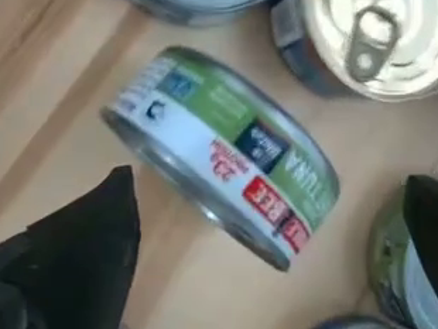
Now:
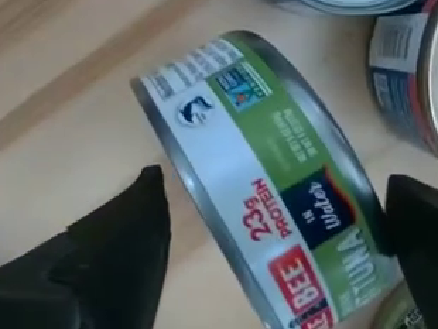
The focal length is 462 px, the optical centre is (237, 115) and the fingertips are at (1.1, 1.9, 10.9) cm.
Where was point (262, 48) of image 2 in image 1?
[186, 52]
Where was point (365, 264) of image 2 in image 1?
[310, 174]
